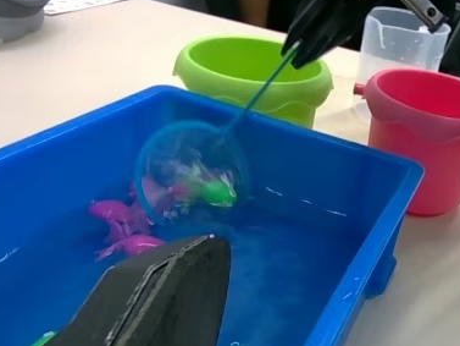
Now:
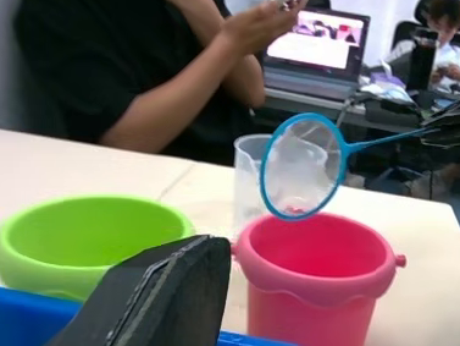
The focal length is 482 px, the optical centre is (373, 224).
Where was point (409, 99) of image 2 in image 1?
out of view
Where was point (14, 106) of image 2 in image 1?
out of view
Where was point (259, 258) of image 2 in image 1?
[384, 94]
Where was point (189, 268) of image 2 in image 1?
on the gripper
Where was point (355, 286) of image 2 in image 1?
out of view
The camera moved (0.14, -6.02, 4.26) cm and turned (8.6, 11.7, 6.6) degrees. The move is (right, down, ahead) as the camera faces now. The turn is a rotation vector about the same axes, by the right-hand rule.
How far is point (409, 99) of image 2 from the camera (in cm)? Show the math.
Same point in image 1: out of view, so can't triangulate
Estimated depth: about 135.9 cm
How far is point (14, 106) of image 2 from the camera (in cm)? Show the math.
Same point in image 1: out of view, so can't triangulate
Estimated depth: about 86.4 cm
